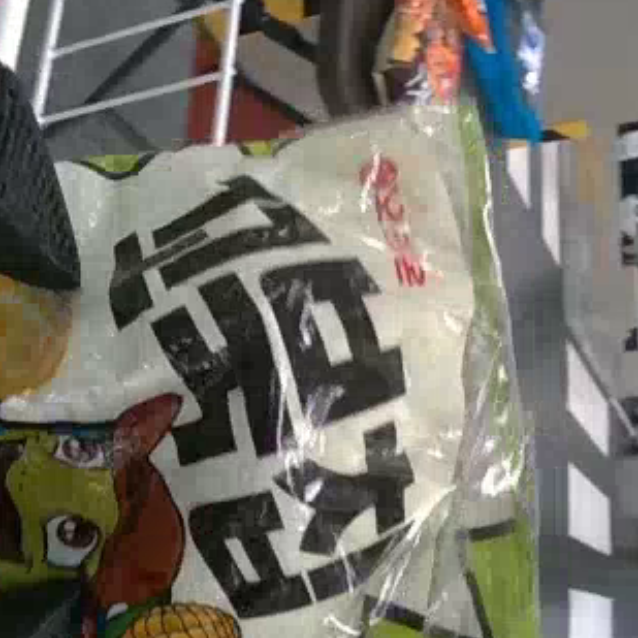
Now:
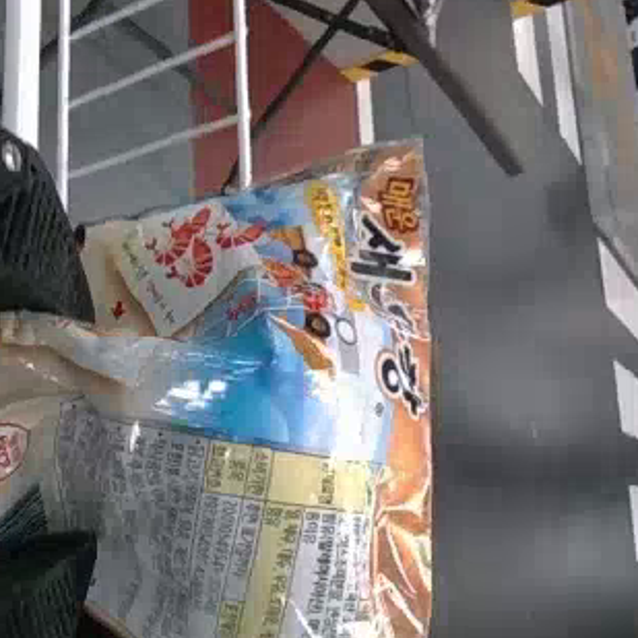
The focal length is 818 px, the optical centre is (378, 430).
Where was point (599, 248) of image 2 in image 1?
[568, 352]
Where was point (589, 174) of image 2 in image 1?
[566, 277]
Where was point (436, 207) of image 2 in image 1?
hidden
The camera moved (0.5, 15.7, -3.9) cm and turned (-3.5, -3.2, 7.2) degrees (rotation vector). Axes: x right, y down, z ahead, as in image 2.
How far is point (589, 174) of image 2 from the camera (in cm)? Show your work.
Match in image 1: (566, 277)
Lens distortion: small
Corrected for the turn = (566, 277) rotated by (3.5, 3.2, -7.2) degrees = (593, 196)
Disparity in y = 196 − 174 = 22 px
Pixels from centre = 196 − 430 = -234 px
Depth = (focal length × move down − pixels from centre × move ahead) / disparity = (818 × 15.7 − (-234) × (-3.9)) / 22 = (12842.6 − 912.6) / 22 = 11930 / 22 = 542.3 cm
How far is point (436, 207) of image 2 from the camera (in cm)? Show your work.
Match in image 1: hidden, so can't triangulate
Estimated depth ≈ 321.0 cm
